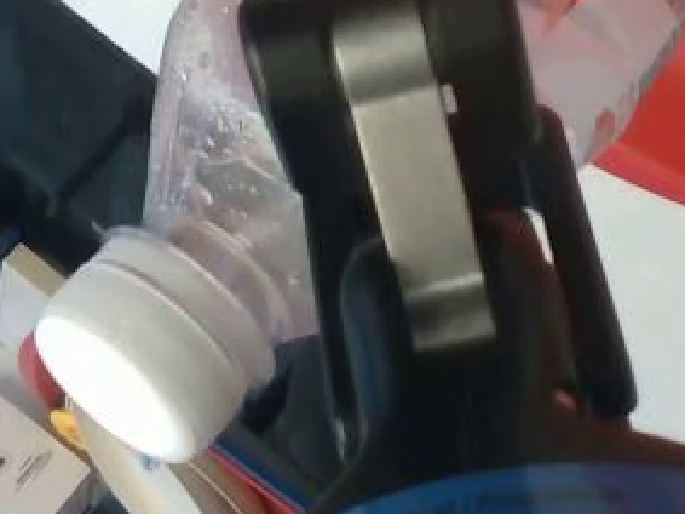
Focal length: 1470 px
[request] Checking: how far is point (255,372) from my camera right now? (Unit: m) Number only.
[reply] 0.215
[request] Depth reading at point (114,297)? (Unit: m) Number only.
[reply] 0.213
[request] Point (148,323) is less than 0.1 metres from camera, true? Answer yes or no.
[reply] no
